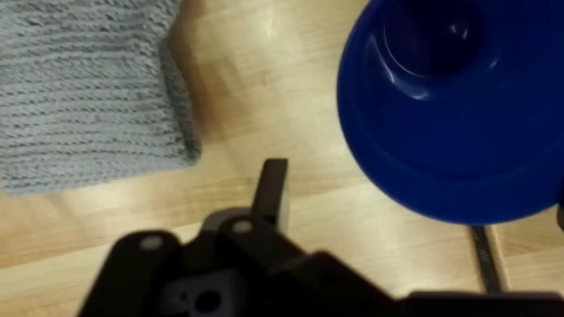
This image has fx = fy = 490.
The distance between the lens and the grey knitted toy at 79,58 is 0.296 m.
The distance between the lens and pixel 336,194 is 0.329 m.
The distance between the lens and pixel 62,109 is 0.314 m.
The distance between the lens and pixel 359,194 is 0.325 m.
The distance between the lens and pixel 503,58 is 0.237 m.
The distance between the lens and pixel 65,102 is 0.311 m.
